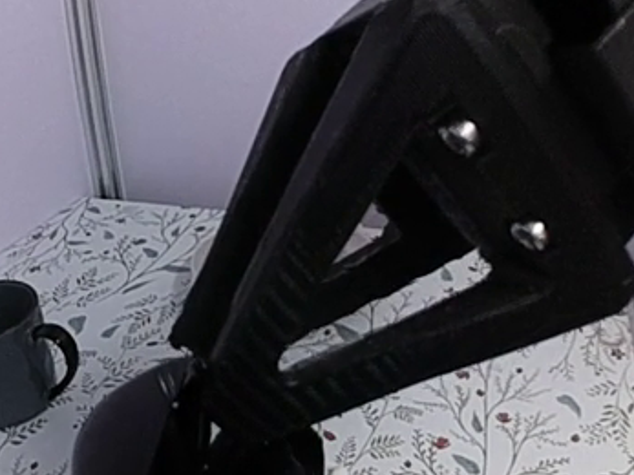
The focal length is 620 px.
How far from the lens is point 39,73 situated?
723mm

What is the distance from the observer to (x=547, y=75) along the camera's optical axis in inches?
3.68

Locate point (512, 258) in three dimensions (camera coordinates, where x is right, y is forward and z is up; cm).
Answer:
(3.5, 10.7, -0.3)

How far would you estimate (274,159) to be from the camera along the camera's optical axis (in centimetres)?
13.9

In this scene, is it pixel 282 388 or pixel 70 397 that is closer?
pixel 282 388

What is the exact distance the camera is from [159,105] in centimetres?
80.3

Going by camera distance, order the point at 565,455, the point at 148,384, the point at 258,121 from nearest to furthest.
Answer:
1. the point at 148,384
2. the point at 565,455
3. the point at 258,121

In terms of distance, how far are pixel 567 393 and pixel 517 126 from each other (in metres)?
0.43

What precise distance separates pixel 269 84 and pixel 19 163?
12.86 inches

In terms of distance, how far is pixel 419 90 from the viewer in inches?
3.60

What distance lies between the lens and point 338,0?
2.202 feet

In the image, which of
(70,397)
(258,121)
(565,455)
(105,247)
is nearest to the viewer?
(565,455)

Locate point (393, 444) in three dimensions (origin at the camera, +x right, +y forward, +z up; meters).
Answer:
(0.055, 0.417, -0.143)

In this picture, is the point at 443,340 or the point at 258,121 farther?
the point at 258,121

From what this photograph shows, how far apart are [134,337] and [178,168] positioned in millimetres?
354

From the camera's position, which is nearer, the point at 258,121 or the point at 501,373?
the point at 501,373

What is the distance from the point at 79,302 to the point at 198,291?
49.8 centimetres

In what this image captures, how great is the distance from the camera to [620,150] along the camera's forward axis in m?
0.10

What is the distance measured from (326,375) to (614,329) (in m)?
0.51

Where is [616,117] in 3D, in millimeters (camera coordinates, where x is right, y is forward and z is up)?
(48, 92, 19)

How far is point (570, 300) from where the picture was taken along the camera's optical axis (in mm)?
104

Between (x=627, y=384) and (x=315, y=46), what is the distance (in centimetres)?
44.5

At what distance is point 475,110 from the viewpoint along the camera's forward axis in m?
0.09
